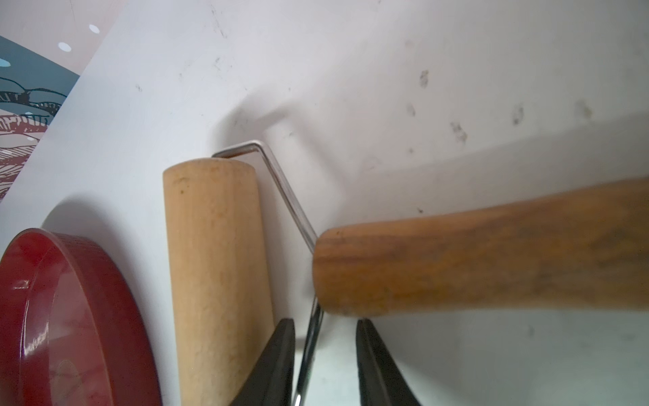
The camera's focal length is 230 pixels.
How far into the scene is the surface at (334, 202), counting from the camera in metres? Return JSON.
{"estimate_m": 0.104}

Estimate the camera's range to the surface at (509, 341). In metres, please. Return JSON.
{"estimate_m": 0.075}

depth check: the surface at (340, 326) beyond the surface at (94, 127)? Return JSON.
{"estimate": false}

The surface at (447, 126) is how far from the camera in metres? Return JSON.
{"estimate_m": 0.085}

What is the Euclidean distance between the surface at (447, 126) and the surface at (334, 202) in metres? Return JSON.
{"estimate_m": 0.053}

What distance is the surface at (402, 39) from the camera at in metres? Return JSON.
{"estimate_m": 0.092}

